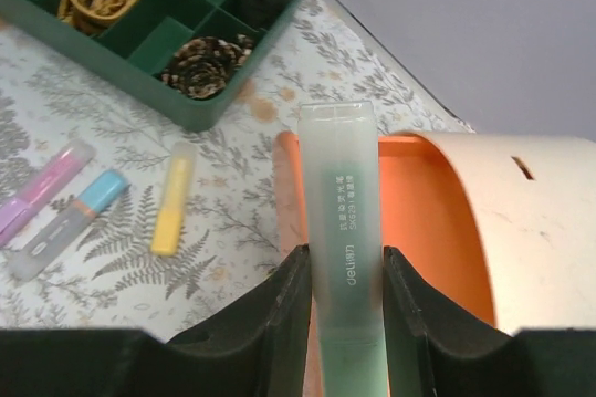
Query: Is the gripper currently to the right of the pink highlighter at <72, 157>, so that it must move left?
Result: yes
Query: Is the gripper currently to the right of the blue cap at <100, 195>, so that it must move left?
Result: yes
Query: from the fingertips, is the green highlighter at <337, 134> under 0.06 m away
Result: yes
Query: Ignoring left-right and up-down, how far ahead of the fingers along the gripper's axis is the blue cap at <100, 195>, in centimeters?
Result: roughly 17.9 cm
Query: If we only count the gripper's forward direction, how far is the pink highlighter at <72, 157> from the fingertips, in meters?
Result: roughly 0.211 m
